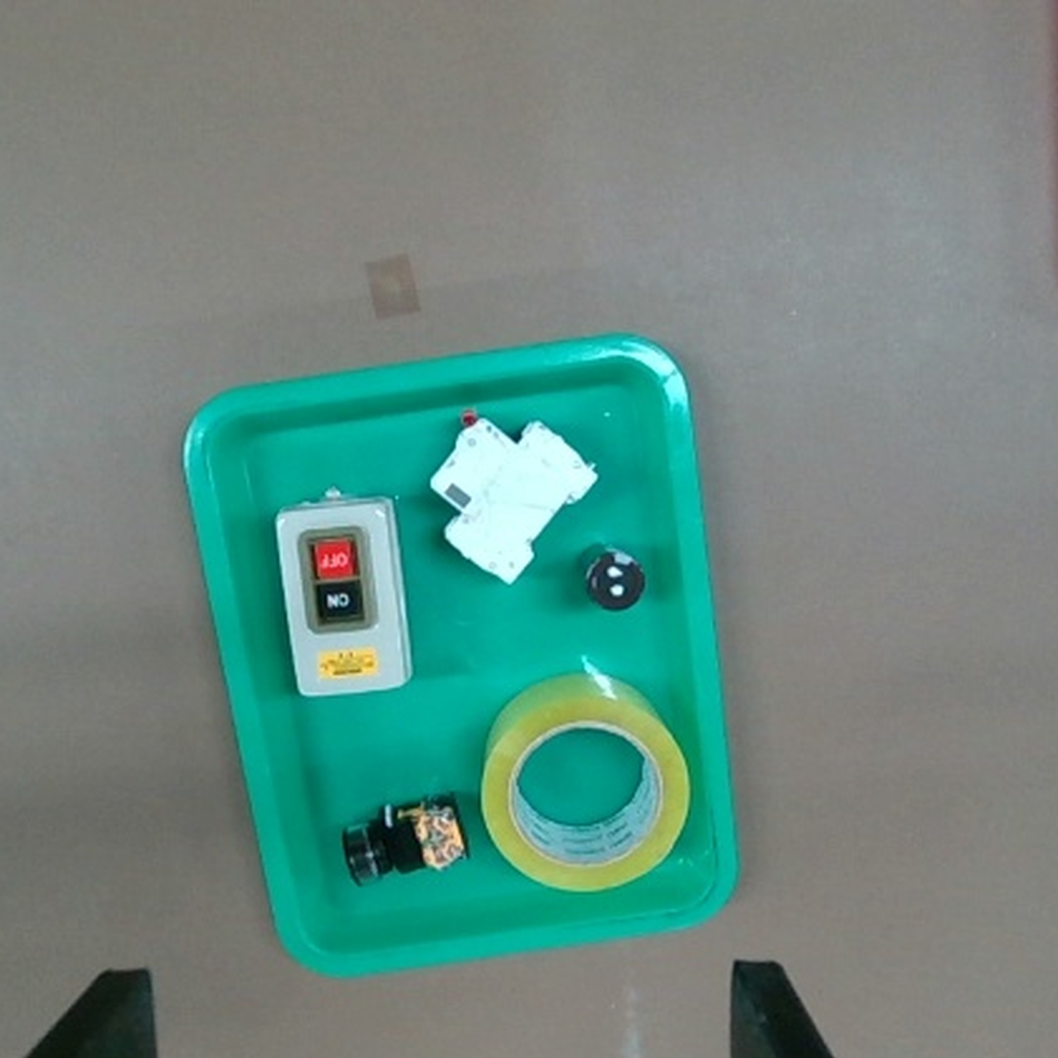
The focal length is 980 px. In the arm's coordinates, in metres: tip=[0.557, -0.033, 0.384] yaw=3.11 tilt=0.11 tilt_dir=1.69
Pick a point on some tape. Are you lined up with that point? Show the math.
Tape: at (605, 855)
Going straight down, the gripper lands at: (478, 592)
Offset right in the image ≈ 0.065 m
Offset up in the image ≈ -0.140 m
Image right, in the arm's axes = (cos(yaw), sin(yaw)) = (cos(3.11), sin(3.11)) = (-1.000, 0.032)
Image up, in the arm's axes = (-sin(yaw), cos(yaw)) = (-0.032, -1.000)
Move = offset right * image right + offset up * image up = 0.065 * (-1.000, 0.032) + (-0.140) * (-0.032, -1.000) = (-0.061, 0.142) m
New position = tip + move = (0.557, -0.033) + (-0.061, 0.142) = (0.496, 0.109) m
Distance to move = sqrt((-0.061)^2 + 0.142^2) = 0.155 m
Lined up (within 0.02 m)? 0.155 >= 0.02, so no
